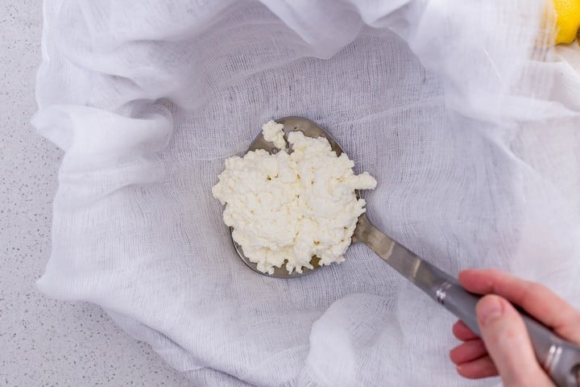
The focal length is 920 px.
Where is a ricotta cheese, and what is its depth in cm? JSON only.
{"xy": [291, 201], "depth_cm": 61.1}
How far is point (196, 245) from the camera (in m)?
0.605
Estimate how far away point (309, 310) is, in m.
0.624
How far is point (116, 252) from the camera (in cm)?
54.7
